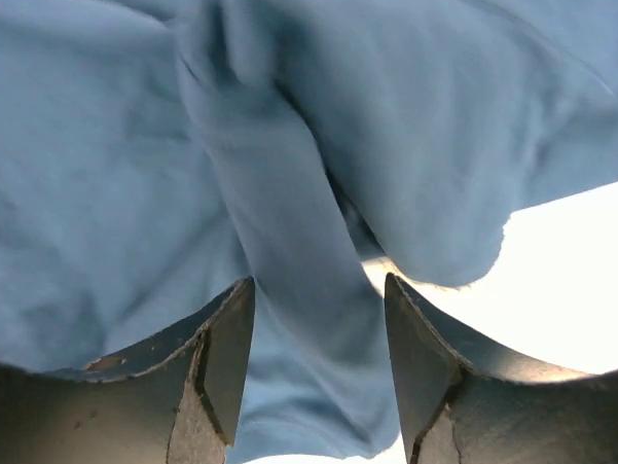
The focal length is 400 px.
Compute the depth of the spot at pixel (244, 50) in camera coordinates. [metres]
Answer: 0.154
I'm checking: the teal t-shirt near (296, 191) further than 0.081 m from the camera? Write 1 for yes and 0 for no.
Answer: 1
Please determine how far apart the spot at pixel (397, 66) and the spot at pixel (521, 232) are. [metres]
Answer: 0.100
Out of the spot at pixel (397, 66) and the spot at pixel (521, 232), which one is the farther away?
Answer: spot at pixel (521, 232)
At what distance from the camera does the spot at pixel (448, 329) appear, in metres?
Answer: 0.091
